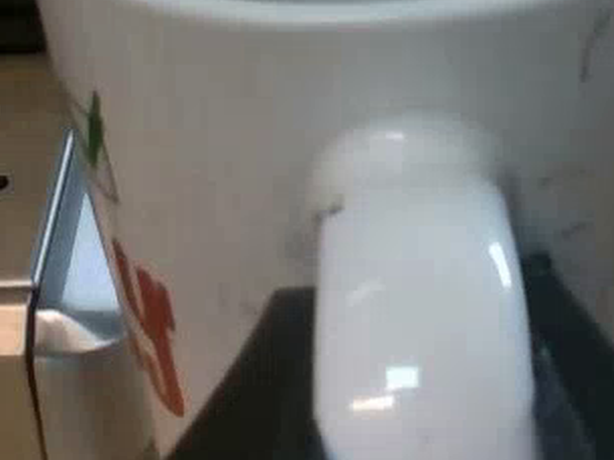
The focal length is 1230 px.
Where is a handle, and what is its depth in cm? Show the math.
Position in the image: (425, 388)
Endpoints: (315, 333), (527, 331)
Size in the image = √((527 - 315)² + (333 - 331)²) = 212 px
Actual size ≈ 1.6 cm
Depth = focal length · actual size / size in the image = 1230 · 1.6 / 212 = 9.3 cm
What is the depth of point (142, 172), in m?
0.122
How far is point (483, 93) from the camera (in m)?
0.110
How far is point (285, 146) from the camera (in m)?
0.111
